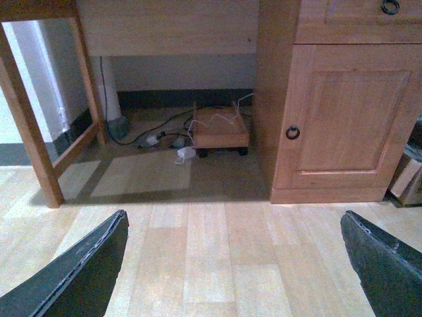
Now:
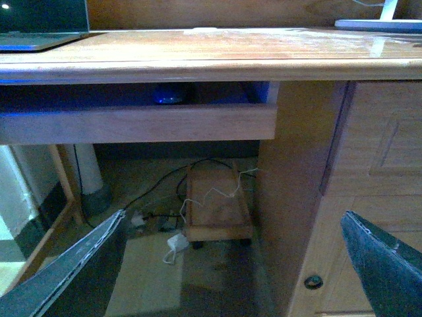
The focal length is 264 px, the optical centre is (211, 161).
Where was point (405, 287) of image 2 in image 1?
on the gripper
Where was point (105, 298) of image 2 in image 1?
on the gripper
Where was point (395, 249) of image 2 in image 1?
on the gripper
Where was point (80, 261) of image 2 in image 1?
on the gripper
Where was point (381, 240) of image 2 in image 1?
on the gripper
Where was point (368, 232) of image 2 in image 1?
on the gripper
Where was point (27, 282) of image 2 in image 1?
on the gripper
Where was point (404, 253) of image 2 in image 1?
on the gripper
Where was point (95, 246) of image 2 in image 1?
on the gripper
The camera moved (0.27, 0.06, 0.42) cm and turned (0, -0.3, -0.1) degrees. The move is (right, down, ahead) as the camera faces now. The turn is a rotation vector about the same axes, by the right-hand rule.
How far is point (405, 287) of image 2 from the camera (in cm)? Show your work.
Match in image 1: it moves with the camera, so can't triangulate
Estimated depth ≈ 7.2 cm
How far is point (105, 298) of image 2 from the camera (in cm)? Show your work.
Match in image 1: it moves with the camera, so can't triangulate
Estimated depth ≈ 8.5 cm
